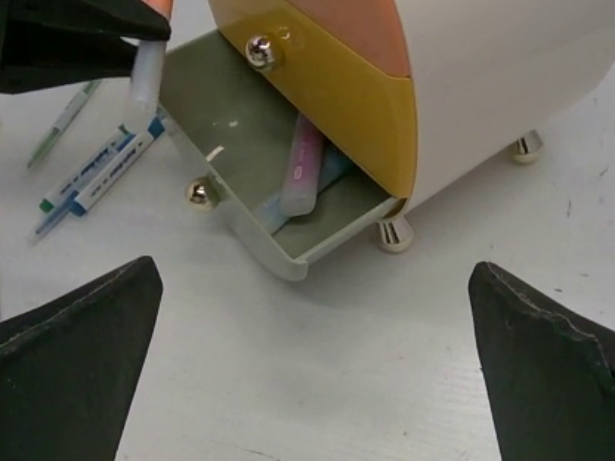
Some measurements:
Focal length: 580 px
What distance separates the green pen near (x=59, y=126) from the camera? Use centimetres. Roughly is fine.
Answer: roughly 54 cm
How far is the pulled-out grey drawer near (x=252, y=166) away from the marker near (x=145, y=52)? Use centimetres. Roughly is fine.
Answer: roughly 13 cm
Tell me the distance from the camera to the marker near (x=145, y=52). Use centimetres. Roughly is fine.
Answer: roughly 31 cm
Is the surface at (x=311, y=439) nearer to the camera than the surface at (x=200, y=129), or the other way round?
Answer: the surface at (x=311, y=439)
Depth of the surface at (x=287, y=161) from the viewer? Use centimetres. Roughly is fine.
Answer: roughly 43 cm
Can you tell me which is farther away, the pulled-out grey drawer near (x=252, y=166) or the surface at (x=175, y=12)?
Answer: the surface at (x=175, y=12)
Taking 50 cm as the threshold, is the surface at (x=404, y=378) beyond it from the camera? Write 1 for yes and 0 for no.
Answer: 0
Could you figure out which of the surface at (x=225, y=392) and the surface at (x=506, y=460) is farther away?
Answer: the surface at (x=225, y=392)
